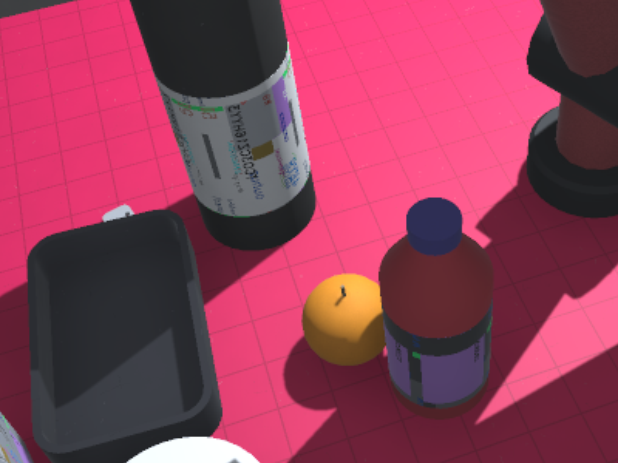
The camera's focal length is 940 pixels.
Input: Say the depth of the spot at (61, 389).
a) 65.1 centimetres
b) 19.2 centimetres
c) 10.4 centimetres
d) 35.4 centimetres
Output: a
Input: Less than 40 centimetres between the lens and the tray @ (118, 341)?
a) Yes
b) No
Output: b
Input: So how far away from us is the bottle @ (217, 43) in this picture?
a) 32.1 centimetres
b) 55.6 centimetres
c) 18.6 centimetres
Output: b
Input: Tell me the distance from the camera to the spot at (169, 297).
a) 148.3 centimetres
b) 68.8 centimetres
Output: b
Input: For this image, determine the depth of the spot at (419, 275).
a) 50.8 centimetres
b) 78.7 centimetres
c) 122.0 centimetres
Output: a
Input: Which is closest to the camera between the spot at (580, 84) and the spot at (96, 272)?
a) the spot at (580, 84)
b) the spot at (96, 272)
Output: a
